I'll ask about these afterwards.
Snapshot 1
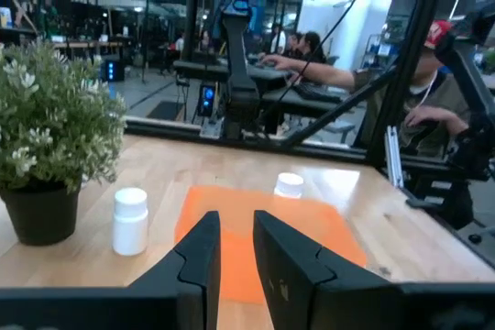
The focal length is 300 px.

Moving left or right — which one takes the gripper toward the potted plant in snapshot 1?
Left

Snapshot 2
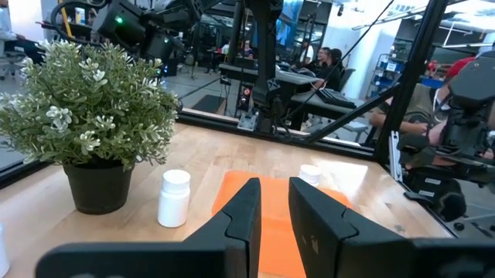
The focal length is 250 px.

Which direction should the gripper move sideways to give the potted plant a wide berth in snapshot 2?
Right

